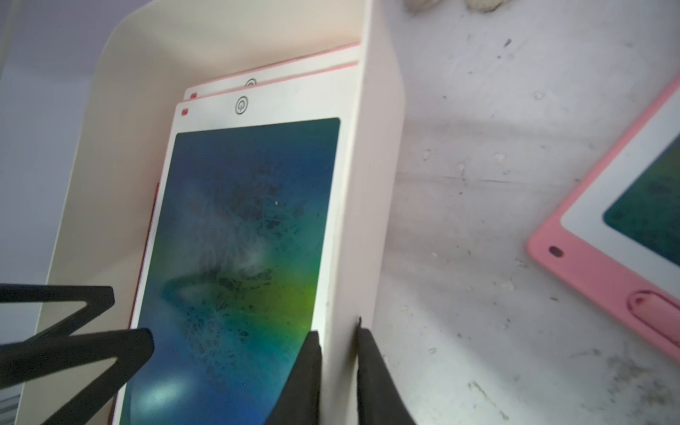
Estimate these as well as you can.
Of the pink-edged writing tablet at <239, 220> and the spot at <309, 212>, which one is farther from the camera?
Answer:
It's the pink-edged writing tablet at <239, 220>.
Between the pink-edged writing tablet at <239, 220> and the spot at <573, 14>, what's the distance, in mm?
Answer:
About 198 millimeters, straight-line.
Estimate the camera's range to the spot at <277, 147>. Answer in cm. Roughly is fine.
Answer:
The depth is 15 centimeters.
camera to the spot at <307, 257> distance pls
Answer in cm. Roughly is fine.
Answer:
It's about 13 centimeters away.
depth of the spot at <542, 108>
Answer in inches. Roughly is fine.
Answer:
That's 4 inches.
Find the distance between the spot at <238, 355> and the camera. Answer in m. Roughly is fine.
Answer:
0.15 meters or so.
